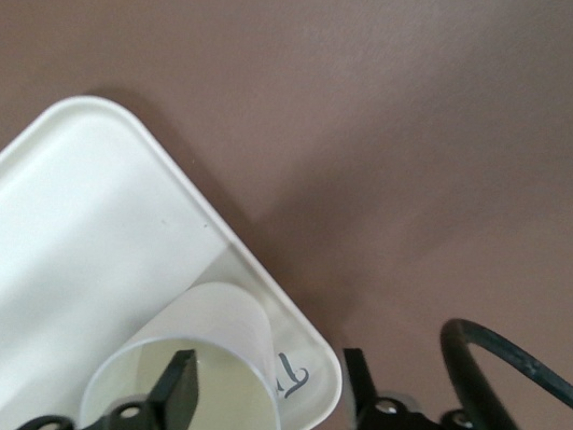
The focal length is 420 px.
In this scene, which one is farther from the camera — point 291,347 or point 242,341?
point 291,347

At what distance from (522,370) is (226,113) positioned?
0.578 feet

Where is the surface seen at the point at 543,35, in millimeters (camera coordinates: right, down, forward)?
(128, -89, 202)

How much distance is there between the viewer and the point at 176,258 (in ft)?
0.75

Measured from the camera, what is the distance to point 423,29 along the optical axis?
0.20 m

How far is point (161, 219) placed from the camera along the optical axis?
0.737 feet

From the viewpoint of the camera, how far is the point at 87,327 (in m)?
0.24

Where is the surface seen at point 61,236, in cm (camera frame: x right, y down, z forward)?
(-12.3, 1.2, 22.9)

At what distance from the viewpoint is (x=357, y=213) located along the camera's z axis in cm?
22.4

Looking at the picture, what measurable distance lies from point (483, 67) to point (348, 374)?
0.17 meters

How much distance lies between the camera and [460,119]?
212mm

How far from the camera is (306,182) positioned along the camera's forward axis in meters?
0.22

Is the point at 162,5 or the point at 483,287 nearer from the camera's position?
the point at 162,5

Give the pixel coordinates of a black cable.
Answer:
[532, 368]

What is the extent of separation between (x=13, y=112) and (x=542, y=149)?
278 mm

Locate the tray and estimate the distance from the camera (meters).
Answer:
(68,225), 0.228 meters

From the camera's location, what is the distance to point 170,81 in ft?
0.70

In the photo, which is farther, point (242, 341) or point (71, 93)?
point (71, 93)

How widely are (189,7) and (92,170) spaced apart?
0.10 metres
